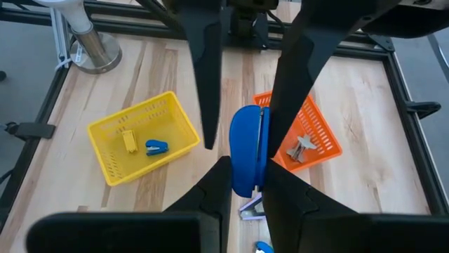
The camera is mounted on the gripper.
The yellow basket at <156, 119> width? I need it in inches. 6.0 inches
For this image, determine the depth of the orange basket at <309, 125>. I need it in inches. 17.5 inches
Along the viewing direction, how far away is the yellow basket at <156, 119>? I need it in inches. 17.2 inches
Give the 3D distance separating the yellow basket at <156, 119> and the orange basket at <309, 125>. I need it in inches. 11.7 inches
